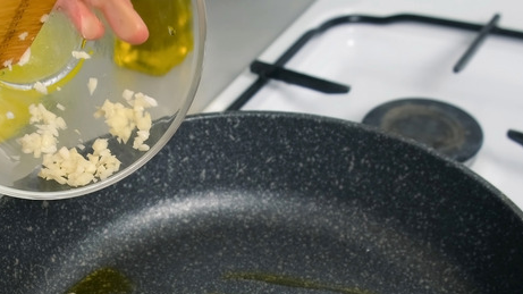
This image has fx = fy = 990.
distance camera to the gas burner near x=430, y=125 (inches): 22.4
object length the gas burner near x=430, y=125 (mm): 65
